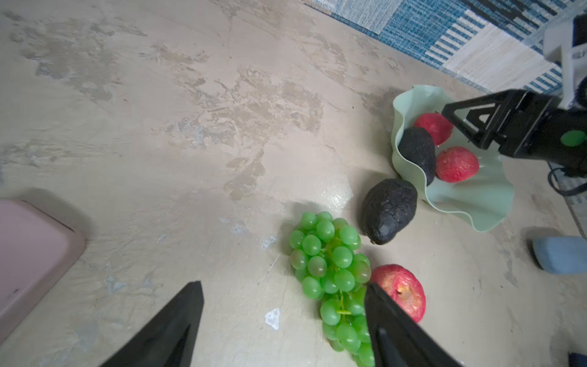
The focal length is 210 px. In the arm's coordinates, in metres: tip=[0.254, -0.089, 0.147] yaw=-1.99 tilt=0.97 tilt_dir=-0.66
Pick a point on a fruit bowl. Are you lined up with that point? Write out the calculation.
Fruit bowl: pixel (478, 199)
Going straight down, the gripper lands at: (236, 291)
Gap right in the image ~ 0.373 m
Gap up in the image ~ 0.118 m
Image right, in the arm's axes = (cos(yaw), sin(yaw)) = (cos(-1.99), sin(-1.99)) = (-0.407, -0.913)
Image up, in the arm's axes = (-sin(yaw), cos(yaw)) = (0.913, -0.407)
Move = gap right * image right + gap up * image up = 0.373 * (-0.407, -0.913) + 0.118 * (0.913, -0.407) = (-0.044, -0.389) m
Goal = tip + move = (0.254, -0.089) + (-0.044, -0.389) = (0.210, -0.478) m
Distance to move = sqrt((-0.044)**2 + (-0.389)**2) = 0.391 m
Lined up (within 0.02 m)? 0.391 >= 0.02, so no
